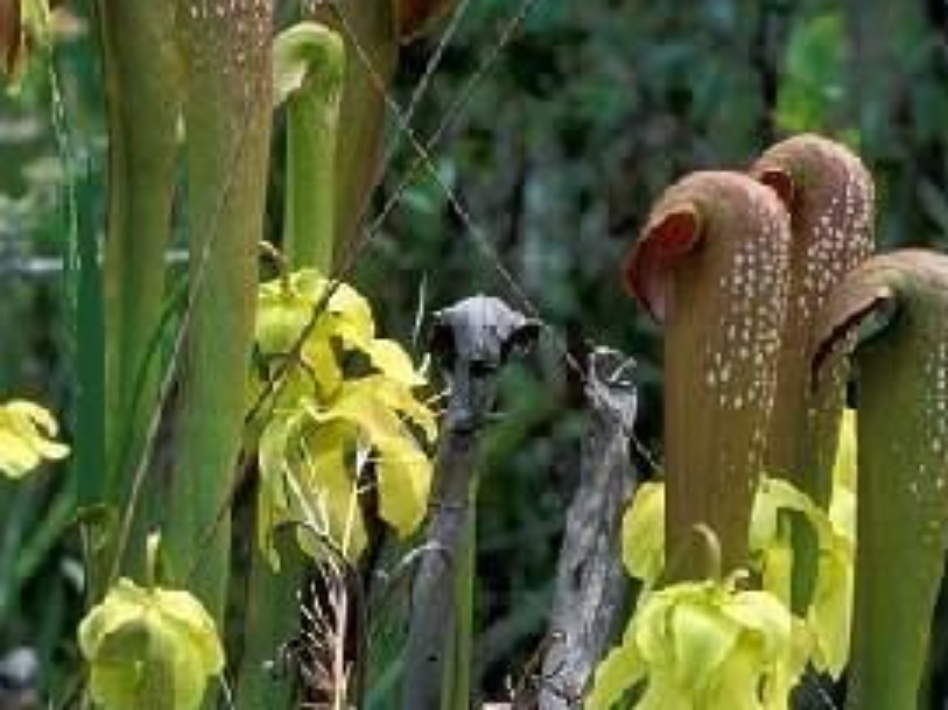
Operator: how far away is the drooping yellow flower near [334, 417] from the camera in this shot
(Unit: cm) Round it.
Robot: 130 centimetres
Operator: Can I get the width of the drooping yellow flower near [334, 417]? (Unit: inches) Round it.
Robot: 2 inches
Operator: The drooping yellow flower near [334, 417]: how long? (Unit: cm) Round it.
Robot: 8 centimetres
